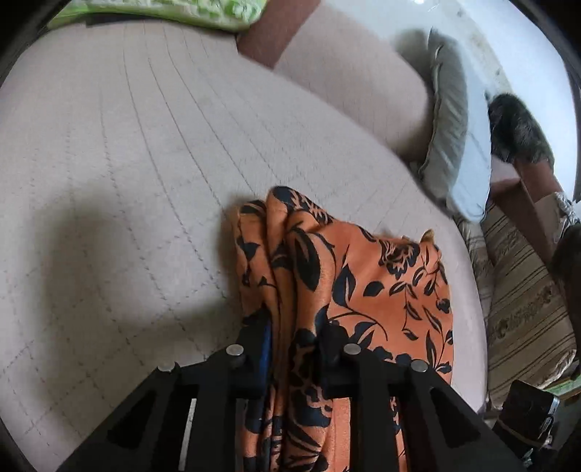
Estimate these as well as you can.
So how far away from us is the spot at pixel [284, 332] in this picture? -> 9.9 cm from the camera.
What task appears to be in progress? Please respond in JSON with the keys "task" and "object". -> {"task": "grasping or folding a piece of fabric", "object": "orange cloth with a dark floral pattern"}
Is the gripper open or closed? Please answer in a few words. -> Closed or nearly closed.
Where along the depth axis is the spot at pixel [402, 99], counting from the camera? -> Estimated at 39.3 cm.
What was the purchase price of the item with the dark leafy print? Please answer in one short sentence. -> The price cannot be determined from the photo.
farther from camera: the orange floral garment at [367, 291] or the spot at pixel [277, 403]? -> The orange floral garment at [367, 291].
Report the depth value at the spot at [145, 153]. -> The spot at [145, 153] sits about 13.6 cm away.
